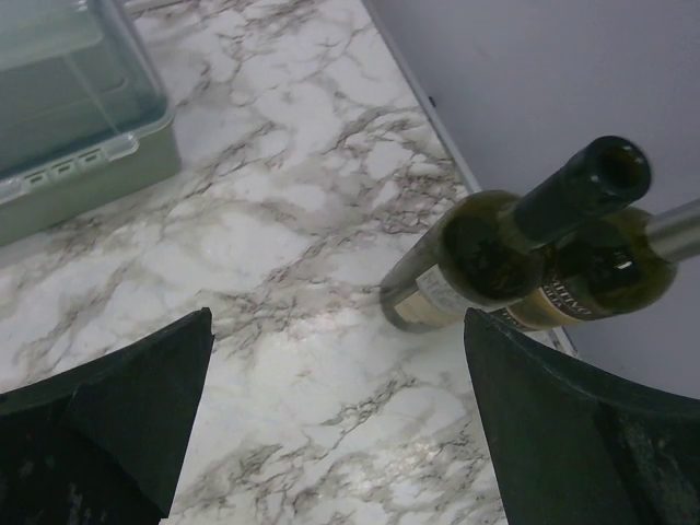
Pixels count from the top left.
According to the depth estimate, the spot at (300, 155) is 46.8 centimetres from the camera.
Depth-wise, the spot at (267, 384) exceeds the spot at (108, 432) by 31.5 centimetres.
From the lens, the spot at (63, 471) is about 7.4 centimetres away.
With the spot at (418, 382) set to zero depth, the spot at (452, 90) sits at 9.1 centimetres.
